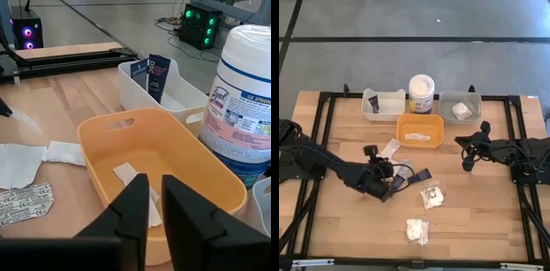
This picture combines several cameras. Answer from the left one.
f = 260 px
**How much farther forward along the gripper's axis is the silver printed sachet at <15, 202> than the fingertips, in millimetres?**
188

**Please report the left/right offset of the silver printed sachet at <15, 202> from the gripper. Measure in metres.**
left: 0.163

